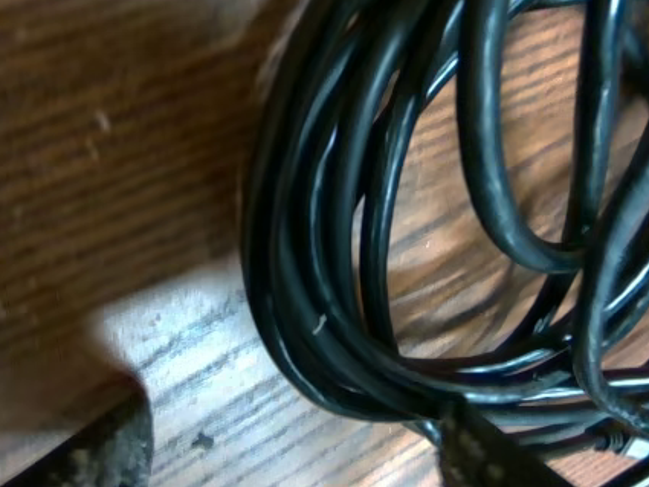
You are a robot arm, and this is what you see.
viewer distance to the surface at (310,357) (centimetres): 9.2
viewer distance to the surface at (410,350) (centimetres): 11.4
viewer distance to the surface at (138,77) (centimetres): 6.7
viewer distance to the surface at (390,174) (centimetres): 8.0
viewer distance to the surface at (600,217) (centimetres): 8.5
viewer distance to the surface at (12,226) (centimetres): 6.9
